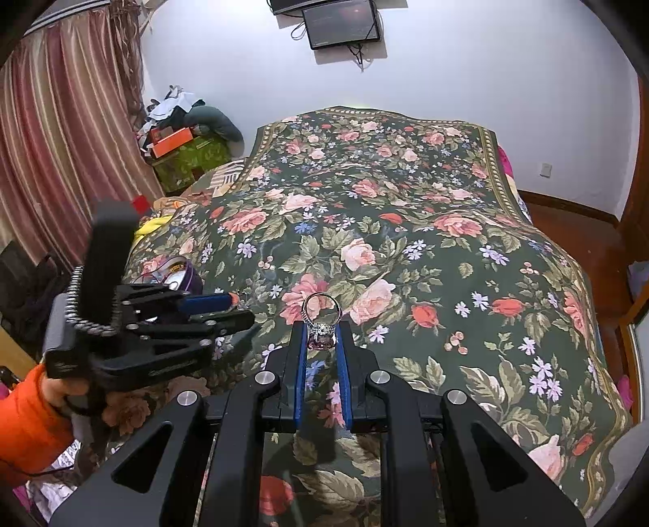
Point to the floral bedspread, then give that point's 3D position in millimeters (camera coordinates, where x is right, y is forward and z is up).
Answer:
(406, 243), at (82, 217, 22)

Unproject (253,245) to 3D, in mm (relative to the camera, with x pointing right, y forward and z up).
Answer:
(-71, 278, 26)

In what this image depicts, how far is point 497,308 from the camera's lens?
0.431ft

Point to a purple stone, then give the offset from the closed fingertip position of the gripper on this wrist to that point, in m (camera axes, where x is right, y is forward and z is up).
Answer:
(322,340), offset (0.002, -0.010, 0.001)

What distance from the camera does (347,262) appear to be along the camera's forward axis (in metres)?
0.235

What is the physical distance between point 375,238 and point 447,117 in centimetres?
136.9

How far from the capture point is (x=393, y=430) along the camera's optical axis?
0.054 meters

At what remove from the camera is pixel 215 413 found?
64 millimetres

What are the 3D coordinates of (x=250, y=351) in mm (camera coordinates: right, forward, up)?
(-57, 207, -73)

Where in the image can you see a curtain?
(61, 162)

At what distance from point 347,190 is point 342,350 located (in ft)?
1.089

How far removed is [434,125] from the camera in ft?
1.996

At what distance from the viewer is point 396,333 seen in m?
0.138

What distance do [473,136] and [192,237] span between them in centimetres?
75.9

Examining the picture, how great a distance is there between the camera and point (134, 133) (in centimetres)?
132.4

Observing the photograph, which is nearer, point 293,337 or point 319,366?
point 293,337

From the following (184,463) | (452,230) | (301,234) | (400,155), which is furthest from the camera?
(400,155)

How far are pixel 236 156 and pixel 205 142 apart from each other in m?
0.333

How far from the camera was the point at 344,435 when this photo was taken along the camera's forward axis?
0.326ft

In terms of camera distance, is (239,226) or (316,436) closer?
(316,436)
